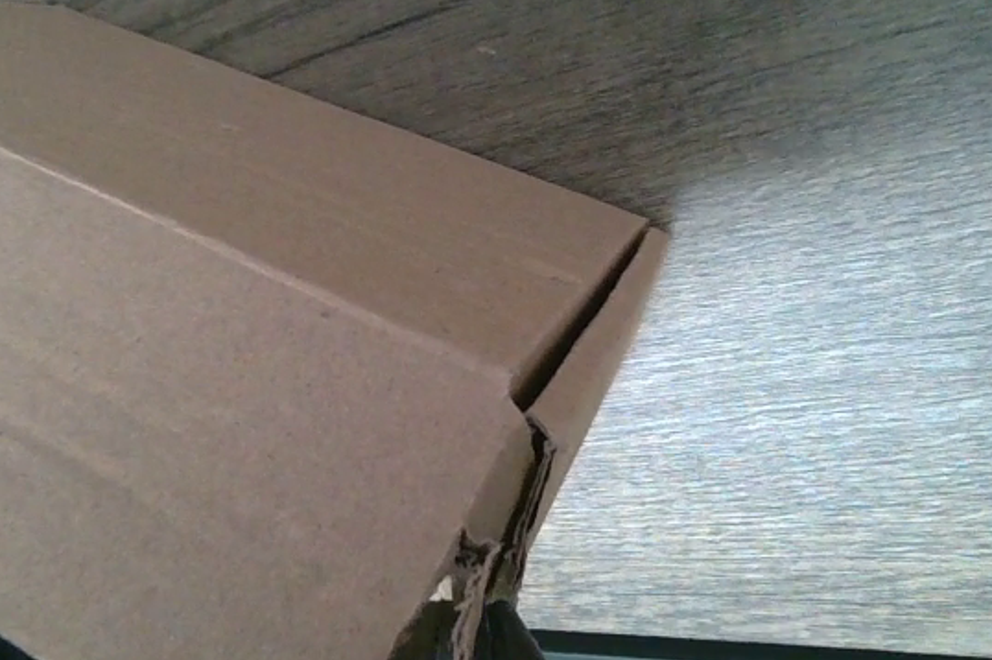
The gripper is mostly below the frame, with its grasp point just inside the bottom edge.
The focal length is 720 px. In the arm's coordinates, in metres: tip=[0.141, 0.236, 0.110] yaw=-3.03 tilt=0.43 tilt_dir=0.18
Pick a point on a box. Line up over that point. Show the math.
Box: at (225, 351)
Going straight down, the gripper lands at: (630, 357)
Error right in the picture ≈ -0.035 m
Error up in the picture ≈ 0.035 m
Picture right, in the arm's axes = (cos(yaw), sin(yaw)) = (cos(-3.03), sin(-3.03)) = (-0.994, -0.111)
Picture up, in the arm's axes = (-sin(yaw), cos(yaw)) = (0.111, -0.994)
Move = error right × picture right + error up × picture up = -0.035 × (-0.994, -0.111) + 0.035 × (0.111, -0.994) = (0.039, -0.031) m
New position = tip + move = (0.141, 0.236) + (0.039, -0.031) = (0.180, 0.205) m
Length of the move = √(0.039² + (-0.031)²) = 0.050 m
Lined up to begin with (within 0.02 m)? 0.050 ≥ 0.02, so no
